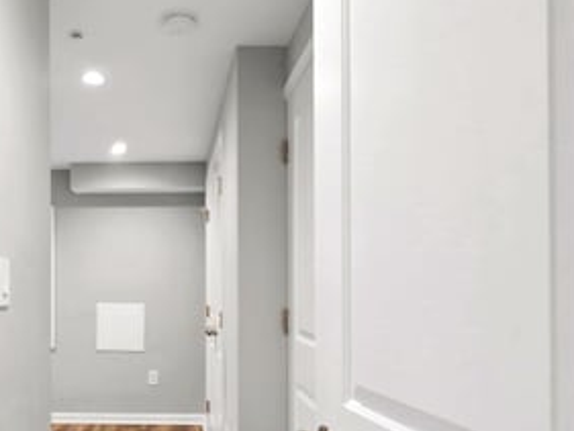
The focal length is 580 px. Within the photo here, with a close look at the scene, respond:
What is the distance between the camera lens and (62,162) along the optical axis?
4.97m

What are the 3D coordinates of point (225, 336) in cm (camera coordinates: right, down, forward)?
(-32, 62, 294)

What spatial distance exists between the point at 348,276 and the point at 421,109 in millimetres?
300

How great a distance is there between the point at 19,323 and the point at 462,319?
4.37 feet

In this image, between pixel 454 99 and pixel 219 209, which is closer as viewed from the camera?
pixel 454 99

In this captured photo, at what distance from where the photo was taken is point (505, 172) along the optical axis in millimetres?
597

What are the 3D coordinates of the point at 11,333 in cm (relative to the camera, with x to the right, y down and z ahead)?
(-76, 32, 146)

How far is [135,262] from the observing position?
5.31 m

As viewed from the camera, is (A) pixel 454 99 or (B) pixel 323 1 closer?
(A) pixel 454 99

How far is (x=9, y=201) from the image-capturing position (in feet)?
5.01

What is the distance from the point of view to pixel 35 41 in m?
1.91

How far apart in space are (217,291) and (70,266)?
2.13m

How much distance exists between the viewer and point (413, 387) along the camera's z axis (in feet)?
2.40

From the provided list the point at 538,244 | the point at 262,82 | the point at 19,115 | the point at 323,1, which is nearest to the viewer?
the point at 538,244

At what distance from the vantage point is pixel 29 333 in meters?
1.66

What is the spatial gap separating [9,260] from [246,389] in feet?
4.51

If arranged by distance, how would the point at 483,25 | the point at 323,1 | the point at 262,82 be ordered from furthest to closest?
the point at 262,82, the point at 323,1, the point at 483,25

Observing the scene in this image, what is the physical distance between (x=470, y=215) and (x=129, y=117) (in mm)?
3444

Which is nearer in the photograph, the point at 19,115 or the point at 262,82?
the point at 19,115

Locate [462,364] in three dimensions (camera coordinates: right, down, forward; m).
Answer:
(0.18, 0.16, 0.64)

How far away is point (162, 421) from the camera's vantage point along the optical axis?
516cm

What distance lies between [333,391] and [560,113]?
0.60 metres

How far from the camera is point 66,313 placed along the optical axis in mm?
5151
